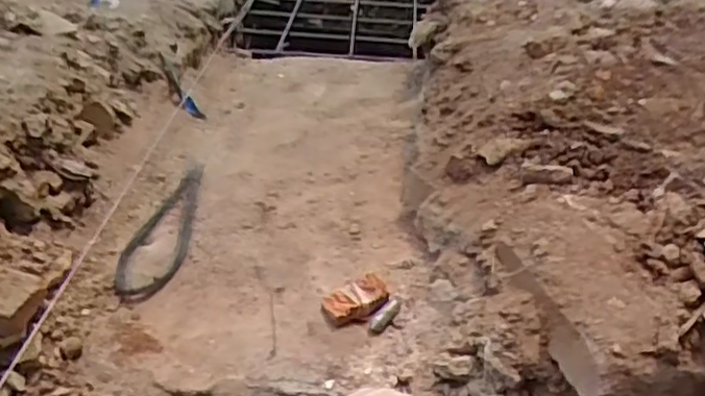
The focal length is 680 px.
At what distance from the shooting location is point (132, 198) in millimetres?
1361

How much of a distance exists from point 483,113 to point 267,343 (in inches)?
24.97

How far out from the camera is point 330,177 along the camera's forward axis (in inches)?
59.84

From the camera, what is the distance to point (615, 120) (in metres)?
1.237

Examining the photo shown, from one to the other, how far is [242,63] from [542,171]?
1232 millimetres

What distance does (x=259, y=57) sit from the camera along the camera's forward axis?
90.43 inches

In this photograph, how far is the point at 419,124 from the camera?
1.527 meters

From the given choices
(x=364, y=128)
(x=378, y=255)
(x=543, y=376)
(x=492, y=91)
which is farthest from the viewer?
(x=364, y=128)

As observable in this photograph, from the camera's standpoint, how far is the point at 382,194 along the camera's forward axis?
1491 mm

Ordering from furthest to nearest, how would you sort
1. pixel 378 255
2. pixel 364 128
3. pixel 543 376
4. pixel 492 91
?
1. pixel 364 128
2. pixel 492 91
3. pixel 378 255
4. pixel 543 376

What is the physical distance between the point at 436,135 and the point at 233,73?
859 mm

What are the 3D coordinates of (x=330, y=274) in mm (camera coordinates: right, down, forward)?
(-40, 138, 1229)

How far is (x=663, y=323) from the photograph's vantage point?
2.909 feet

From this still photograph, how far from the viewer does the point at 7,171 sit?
1.087 meters

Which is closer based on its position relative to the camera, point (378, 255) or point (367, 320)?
point (367, 320)

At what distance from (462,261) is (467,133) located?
312 mm

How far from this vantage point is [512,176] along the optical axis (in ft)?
3.997

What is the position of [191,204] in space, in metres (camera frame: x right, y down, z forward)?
(-0.328, 0.014, 1.386)

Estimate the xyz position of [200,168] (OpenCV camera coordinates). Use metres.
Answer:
(-0.332, -0.065, 1.488)

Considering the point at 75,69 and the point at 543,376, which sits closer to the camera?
the point at 543,376

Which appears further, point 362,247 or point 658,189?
point 362,247

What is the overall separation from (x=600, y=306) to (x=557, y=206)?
22.0 centimetres

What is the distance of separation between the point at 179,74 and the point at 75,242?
0.721 meters
